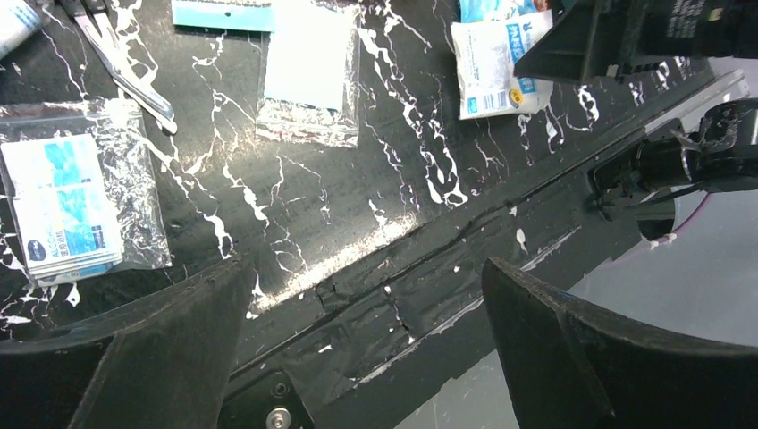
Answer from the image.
What's the lateral misalignment of the white packet at (493, 42) relative to the jaws (centimetres)?
right: 12.3
The white packet at (493, 42): still ahead of the fingertips after they advance 10 centimeters in the direction they face? (yes/no)
Yes.
What is the projected distance from the fingertips to the bottle along the approach direction (centimetres)? Digits only.
17.2
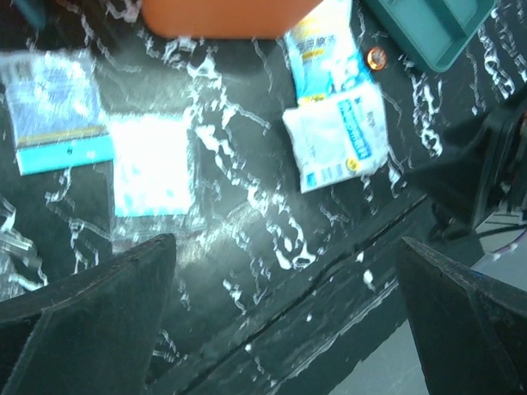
What's the lateral misalignment of the white packet at (335, 127) relative to the jaws (centimetres)?
right: 5.2
The plastic bag at (330, 71): still ahead of the fingertips after they advance 20 centimeters in the direction they face? (yes/no)
Yes.
What is the projected distance from the fingertips to the white packet at (335, 127) along the approach direction (centimetres)? Digits only.
23.6
